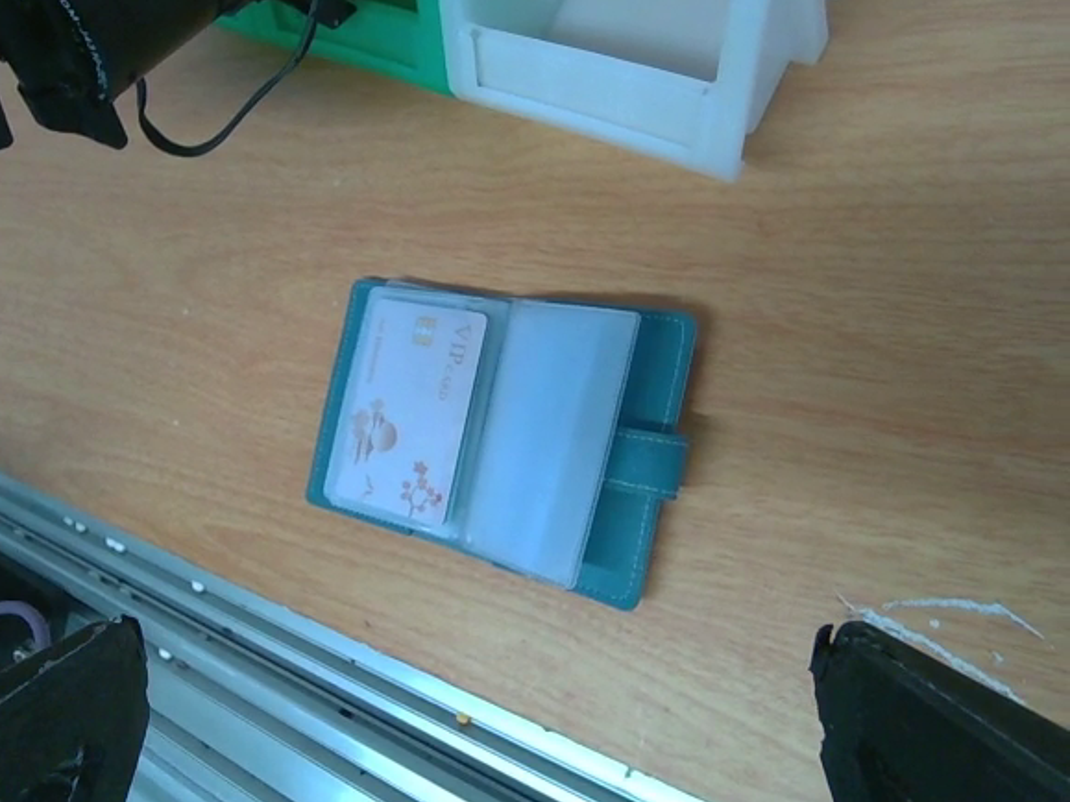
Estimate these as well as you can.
Operator: Does the card holder at (603, 455) fit in 6.8 cm of space side to side? Return a boolean.
Robot: false
